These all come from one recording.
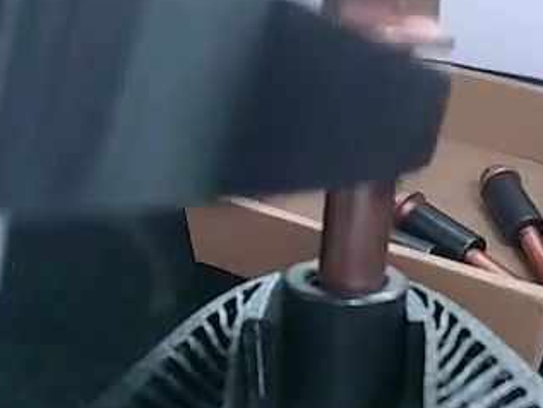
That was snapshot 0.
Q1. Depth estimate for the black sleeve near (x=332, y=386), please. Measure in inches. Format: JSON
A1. {"value_in": 4.7}

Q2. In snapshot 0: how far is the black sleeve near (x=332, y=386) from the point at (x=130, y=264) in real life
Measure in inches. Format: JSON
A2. {"value_in": 9.9}

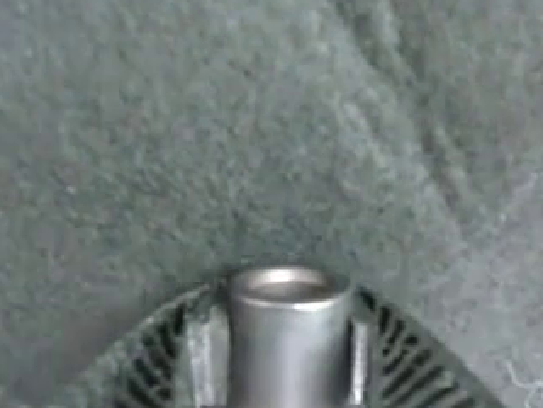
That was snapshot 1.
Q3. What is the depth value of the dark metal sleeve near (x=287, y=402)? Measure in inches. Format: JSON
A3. {"value_in": 4.7}

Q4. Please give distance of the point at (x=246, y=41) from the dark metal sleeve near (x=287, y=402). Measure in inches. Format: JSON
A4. {"value_in": 2.4}

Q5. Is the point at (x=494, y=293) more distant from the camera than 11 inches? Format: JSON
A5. {"value": false}

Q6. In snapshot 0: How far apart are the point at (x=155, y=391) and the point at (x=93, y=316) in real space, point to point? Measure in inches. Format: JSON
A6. {"value_in": 9.5}

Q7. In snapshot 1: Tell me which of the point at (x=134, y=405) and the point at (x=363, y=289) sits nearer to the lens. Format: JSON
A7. {"value": "point at (x=134, y=405)"}

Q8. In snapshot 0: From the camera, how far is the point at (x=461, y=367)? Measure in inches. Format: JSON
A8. {"value_in": 4.2}

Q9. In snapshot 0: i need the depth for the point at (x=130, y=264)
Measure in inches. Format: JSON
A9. {"value_in": 14.2}

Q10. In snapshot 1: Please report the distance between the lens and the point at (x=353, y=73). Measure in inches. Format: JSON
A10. {"value_in": 5.3}

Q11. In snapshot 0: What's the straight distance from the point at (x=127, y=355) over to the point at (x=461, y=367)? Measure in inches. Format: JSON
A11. {"value_in": 8.9}

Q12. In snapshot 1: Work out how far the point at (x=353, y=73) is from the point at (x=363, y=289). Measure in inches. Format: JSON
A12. {"value_in": 1.5}

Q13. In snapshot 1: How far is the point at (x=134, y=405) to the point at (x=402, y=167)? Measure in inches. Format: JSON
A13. {"value_in": 2.6}

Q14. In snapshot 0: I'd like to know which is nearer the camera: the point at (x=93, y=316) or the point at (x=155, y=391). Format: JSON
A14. {"value": "point at (x=155, y=391)"}

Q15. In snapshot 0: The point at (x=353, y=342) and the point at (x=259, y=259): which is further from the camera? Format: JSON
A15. {"value": "point at (x=259, y=259)"}

